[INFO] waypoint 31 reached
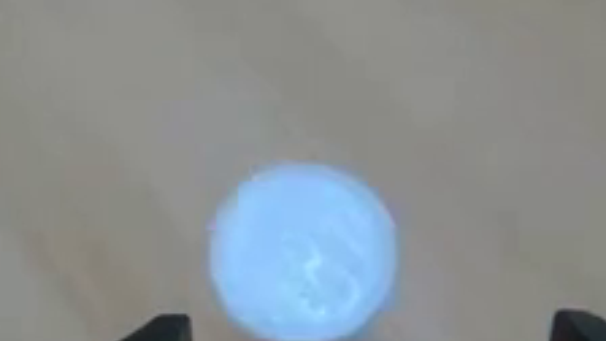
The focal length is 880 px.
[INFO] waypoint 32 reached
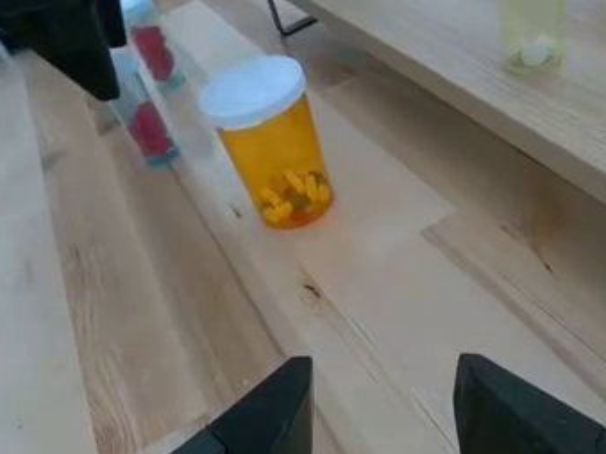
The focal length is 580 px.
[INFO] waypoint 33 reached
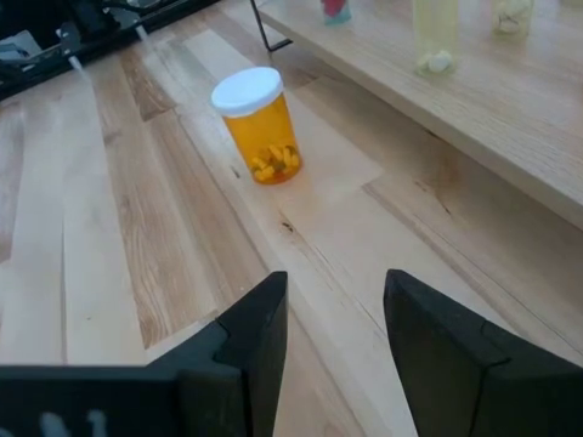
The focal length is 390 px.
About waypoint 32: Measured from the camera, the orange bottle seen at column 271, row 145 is 24.5 centimeters away.
